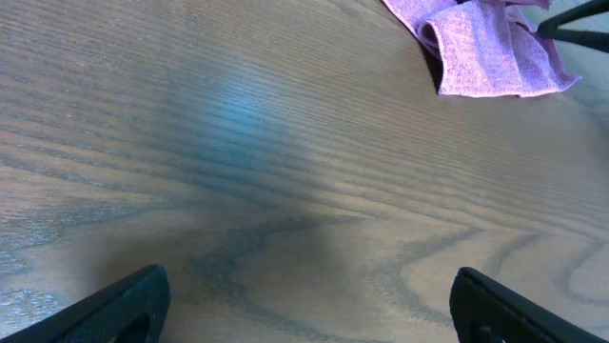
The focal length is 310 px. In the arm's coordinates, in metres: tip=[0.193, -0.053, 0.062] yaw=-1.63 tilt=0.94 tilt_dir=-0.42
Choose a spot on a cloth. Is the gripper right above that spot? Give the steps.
Cloth: at (501, 61)
Going straight down, the gripper lands at: (240, 289)
Error right in the picture ≈ 0.265 m
Error up in the picture ≈ 0.240 m
Picture right, in the arm's axes = (cos(yaw), sin(yaw)) = (cos(-1.63), sin(-1.63)) = (-0.059, -0.998)
Picture up, in the arm's axes = (-sin(yaw), cos(yaw)) = (0.998, -0.059)
Move = error right · picture right + error up · picture up = 0.265 · (-0.059, -0.998) + 0.240 · (0.998, -0.059) = (0.224, -0.279) m
New position = tip + move = (0.193, -0.053) + (0.224, -0.279) = (0.417, -0.332) m
Distance to move = √(0.224² + (-0.279)²) = 0.358 m
Lined up (within 0.02 m)? 0.358 ≥ 0.02, so no
